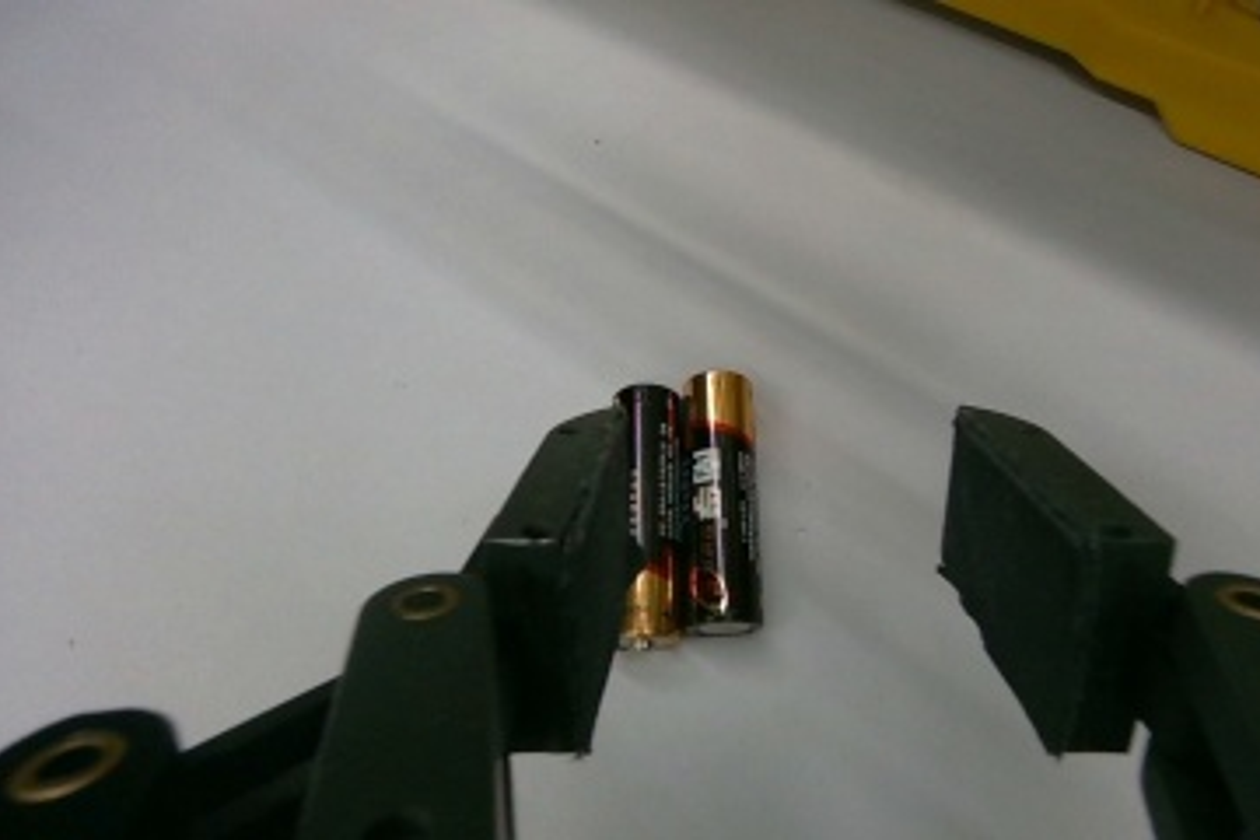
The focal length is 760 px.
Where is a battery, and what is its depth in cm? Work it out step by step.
Position in the image: (722, 596)
Opposite edges: (721, 372), (721, 635)
Size in pixels = 635 − 372 = 263 px
Actual size ≈ 5.1 cm
Depth = focal length × actual size / size in pixels = 760 × 5.1 / 263 = 14.7 cm
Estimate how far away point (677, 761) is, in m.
0.130
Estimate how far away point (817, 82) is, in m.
0.202
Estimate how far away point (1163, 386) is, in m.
0.155
